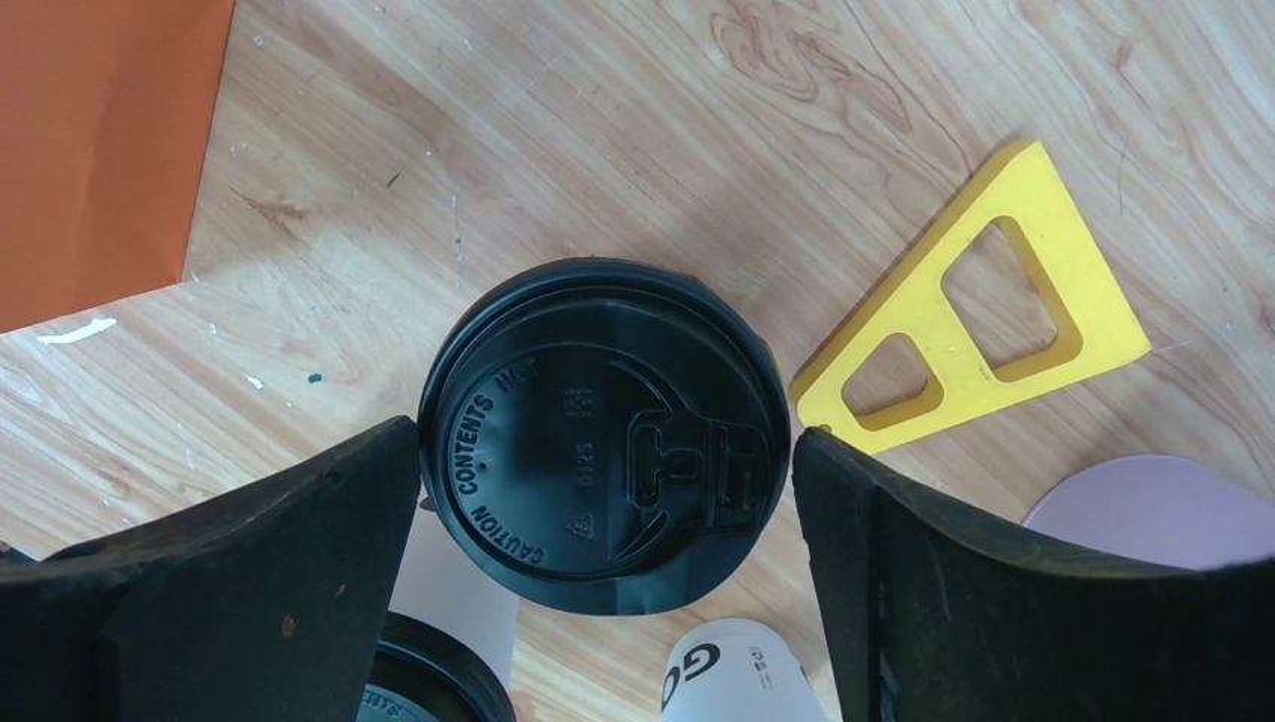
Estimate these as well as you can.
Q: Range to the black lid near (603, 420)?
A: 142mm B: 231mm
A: A
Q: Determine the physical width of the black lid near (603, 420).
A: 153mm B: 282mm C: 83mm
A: C
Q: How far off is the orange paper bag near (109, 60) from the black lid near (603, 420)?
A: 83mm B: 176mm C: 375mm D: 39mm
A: B
